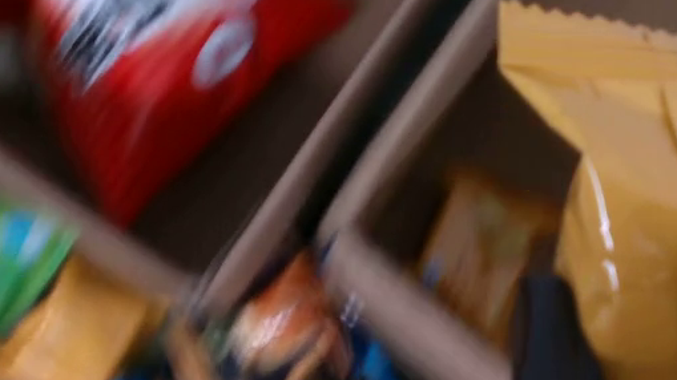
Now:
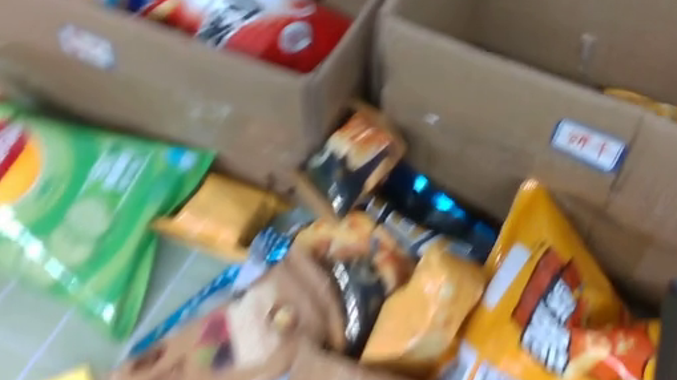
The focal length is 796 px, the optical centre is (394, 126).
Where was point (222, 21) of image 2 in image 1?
[97, 30]
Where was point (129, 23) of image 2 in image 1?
out of view
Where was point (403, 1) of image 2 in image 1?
[385, 177]
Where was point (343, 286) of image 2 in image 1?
out of view
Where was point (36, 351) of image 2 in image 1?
out of view
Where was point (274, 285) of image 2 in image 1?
out of view
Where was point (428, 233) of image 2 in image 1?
out of view
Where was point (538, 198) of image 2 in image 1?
out of view
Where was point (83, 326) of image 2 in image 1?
out of view
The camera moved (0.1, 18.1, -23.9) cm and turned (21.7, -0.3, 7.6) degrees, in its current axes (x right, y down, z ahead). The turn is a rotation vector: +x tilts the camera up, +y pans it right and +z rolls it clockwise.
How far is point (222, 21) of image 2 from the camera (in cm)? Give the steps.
Same point in image 1: (97, 30)
Lens distortion: small
Corrected for the turn = (97, 30) rotated by (-21.7, 0.3, -7.6) degrees = (101, 378)
Parallax in y = 378 - 21 = 357 px
Pixels from centre = 378 - 126 = 252 px
Depth = (focal length * move down - pixels from centre * move ahead) / parallax = (796 * 18.1 - 252 * (-23.9)) / 357 = (14407.6 - (-6022.8)) / 357 = 20430.4 / 357 = 57.2 cm
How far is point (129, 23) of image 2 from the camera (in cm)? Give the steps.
Same point in image 1: out of view, so can't triangulate
Estimated depth ≈ 49.4 cm
